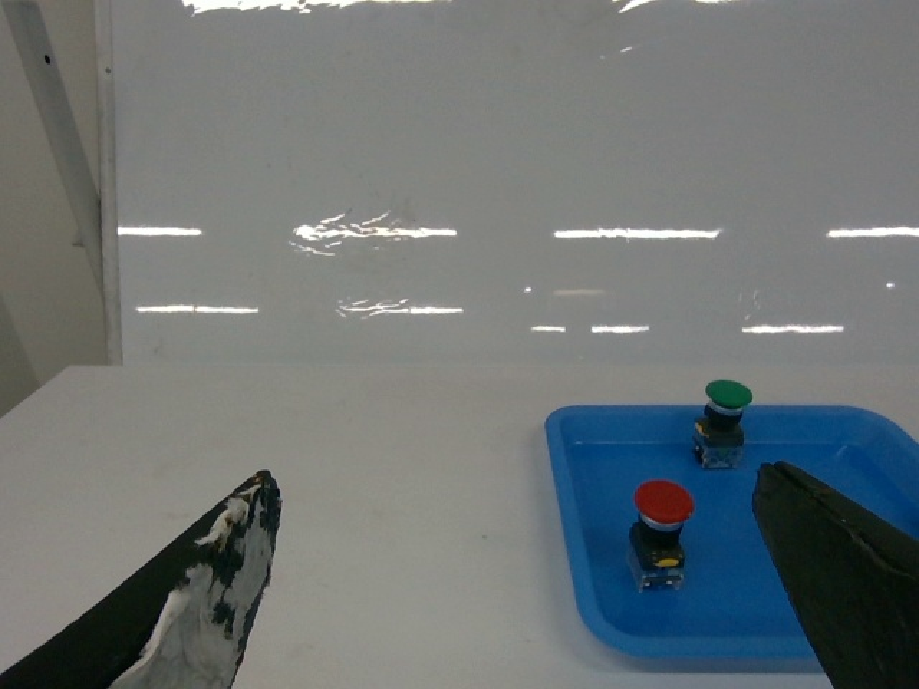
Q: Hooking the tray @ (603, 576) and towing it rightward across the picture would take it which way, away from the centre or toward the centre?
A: Away from the centre
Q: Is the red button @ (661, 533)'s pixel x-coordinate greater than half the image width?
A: Yes
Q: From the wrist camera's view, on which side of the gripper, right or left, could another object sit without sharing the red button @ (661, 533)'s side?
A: Left
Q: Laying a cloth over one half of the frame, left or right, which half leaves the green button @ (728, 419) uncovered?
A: Left
